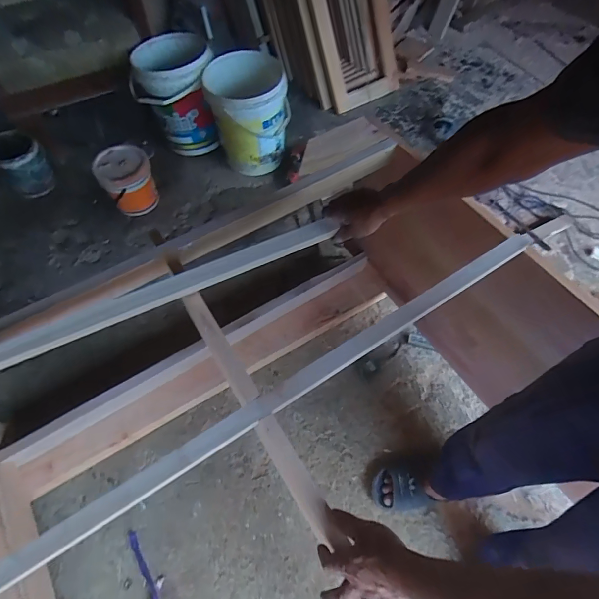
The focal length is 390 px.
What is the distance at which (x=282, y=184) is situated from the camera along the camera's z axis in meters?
1.581

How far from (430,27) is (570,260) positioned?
169.8 centimetres

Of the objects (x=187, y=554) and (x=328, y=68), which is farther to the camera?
(x=328, y=68)

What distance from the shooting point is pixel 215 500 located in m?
1.046

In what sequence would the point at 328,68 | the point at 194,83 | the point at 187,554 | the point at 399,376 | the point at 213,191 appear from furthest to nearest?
1. the point at 328,68
2. the point at 213,191
3. the point at 194,83
4. the point at 399,376
5. the point at 187,554

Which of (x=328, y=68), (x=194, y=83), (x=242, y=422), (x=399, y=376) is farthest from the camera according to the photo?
(x=328, y=68)

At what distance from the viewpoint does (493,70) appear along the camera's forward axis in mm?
2133

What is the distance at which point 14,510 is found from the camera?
0.982 metres

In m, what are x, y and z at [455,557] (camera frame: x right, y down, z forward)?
(0.401, 0.661, 0.993)

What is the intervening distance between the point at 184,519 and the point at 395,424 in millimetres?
642

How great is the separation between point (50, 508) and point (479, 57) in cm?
294.1

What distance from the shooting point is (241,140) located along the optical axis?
4.928ft

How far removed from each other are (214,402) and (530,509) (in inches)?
36.67

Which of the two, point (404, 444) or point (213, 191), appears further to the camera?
point (213, 191)

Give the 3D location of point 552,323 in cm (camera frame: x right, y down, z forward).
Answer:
(51.9, 4.8, 79.4)

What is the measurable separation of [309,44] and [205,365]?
1853mm

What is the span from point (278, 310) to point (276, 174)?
70.5cm

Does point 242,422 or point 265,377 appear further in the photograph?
point 265,377

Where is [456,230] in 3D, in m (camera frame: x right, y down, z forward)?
(0.317, -0.139, 0.782)

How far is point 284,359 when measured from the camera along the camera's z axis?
125.7 centimetres

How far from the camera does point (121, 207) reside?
1.459m

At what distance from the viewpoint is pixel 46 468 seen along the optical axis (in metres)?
0.995

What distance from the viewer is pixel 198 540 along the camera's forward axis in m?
1.001
